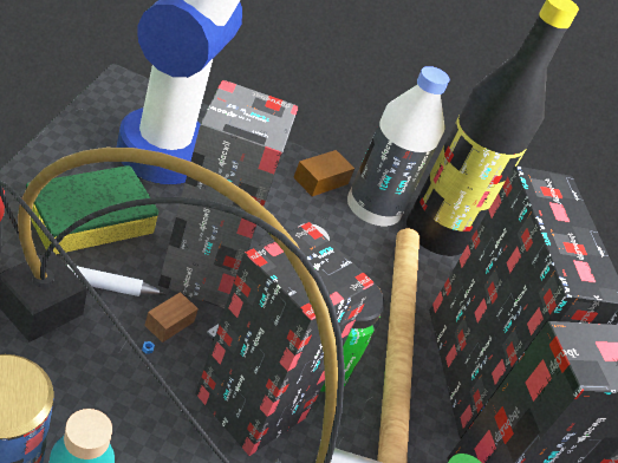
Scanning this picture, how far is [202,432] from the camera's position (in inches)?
22.82

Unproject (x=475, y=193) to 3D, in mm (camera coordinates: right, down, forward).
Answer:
(173, -40, 927)

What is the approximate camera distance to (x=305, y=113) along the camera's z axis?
219.2cm

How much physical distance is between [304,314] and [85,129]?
45.9 centimetres

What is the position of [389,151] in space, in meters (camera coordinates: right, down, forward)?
(0.084, -0.084, 0.930)

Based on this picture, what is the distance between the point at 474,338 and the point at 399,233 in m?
0.19

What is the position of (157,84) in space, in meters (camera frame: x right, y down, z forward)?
(-0.153, -0.149, 0.880)

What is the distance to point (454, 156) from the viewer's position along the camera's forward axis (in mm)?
918

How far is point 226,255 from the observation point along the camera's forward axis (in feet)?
2.60

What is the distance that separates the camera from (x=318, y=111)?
2.21m

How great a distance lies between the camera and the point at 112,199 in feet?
2.81

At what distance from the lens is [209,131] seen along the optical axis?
2.322ft

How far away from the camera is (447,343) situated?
34.11 inches

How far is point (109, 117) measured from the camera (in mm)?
993
